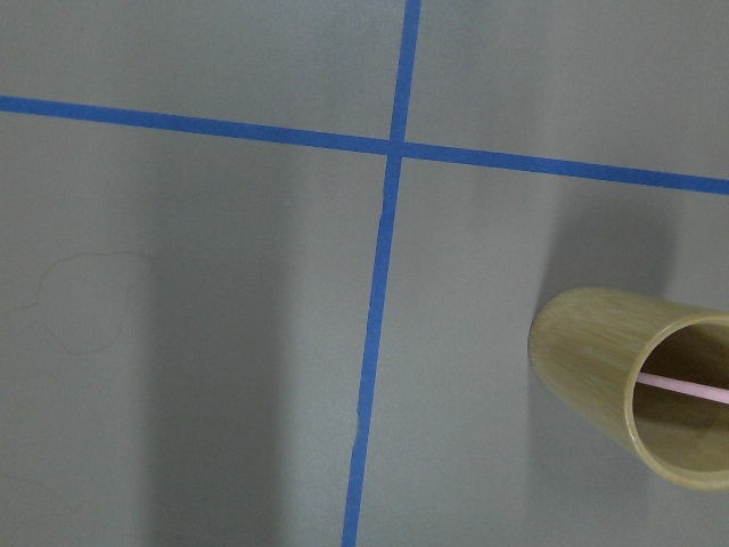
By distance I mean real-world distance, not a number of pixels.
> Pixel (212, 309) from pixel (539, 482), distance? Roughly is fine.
10 in
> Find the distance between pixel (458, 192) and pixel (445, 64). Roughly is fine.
3 in
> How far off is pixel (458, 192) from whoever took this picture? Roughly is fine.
14 in
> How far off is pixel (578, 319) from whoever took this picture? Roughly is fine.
12 in
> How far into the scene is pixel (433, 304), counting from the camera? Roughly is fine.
14 in
